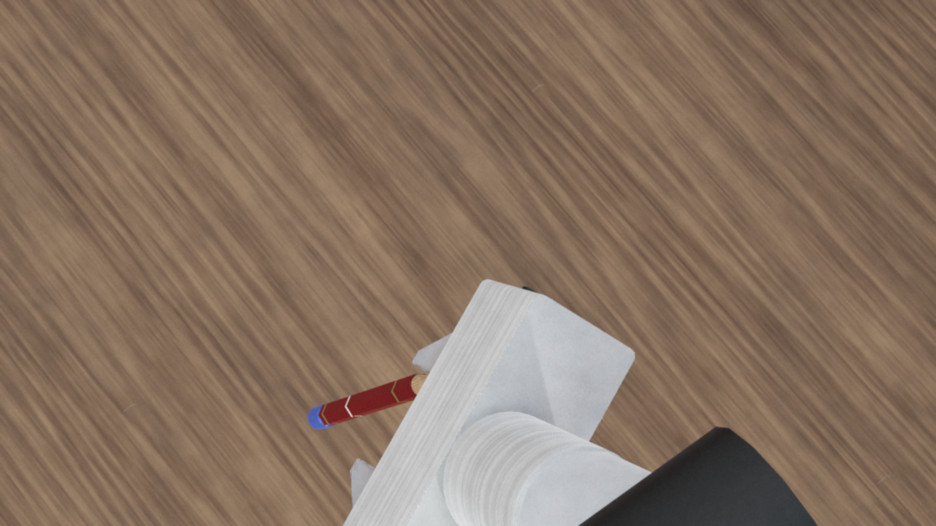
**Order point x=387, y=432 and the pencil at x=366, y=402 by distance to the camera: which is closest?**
the pencil at x=366, y=402

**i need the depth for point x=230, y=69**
1137 mm

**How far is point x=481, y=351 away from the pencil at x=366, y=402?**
136 mm

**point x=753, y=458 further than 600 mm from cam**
no

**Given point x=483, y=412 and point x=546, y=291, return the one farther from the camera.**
point x=546, y=291

